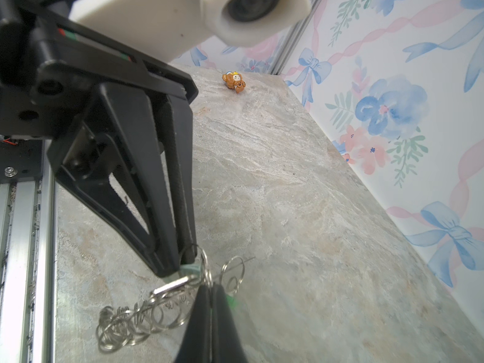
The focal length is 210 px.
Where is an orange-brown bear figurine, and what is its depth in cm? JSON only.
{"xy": [233, 77], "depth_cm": 61.5}
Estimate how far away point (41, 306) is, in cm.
24.4
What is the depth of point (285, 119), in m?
0.653
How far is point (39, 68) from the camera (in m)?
0.073
